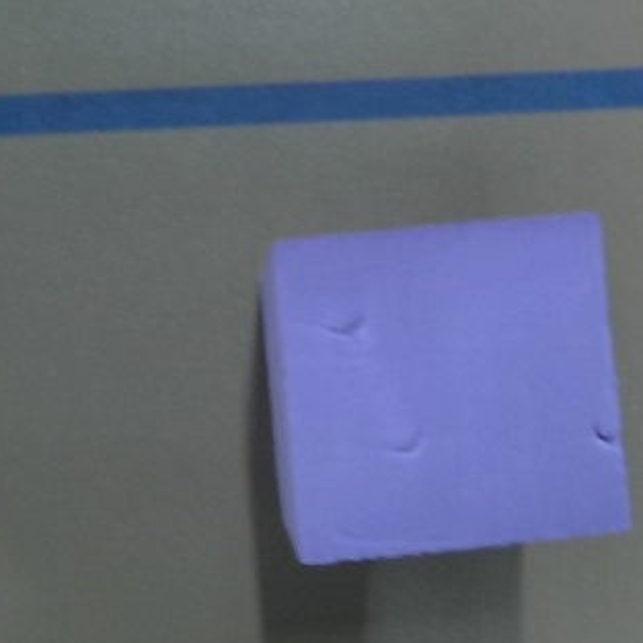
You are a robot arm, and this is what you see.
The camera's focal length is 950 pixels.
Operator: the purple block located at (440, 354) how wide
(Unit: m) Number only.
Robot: 0.06
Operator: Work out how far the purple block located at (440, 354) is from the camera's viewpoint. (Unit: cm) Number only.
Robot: 17
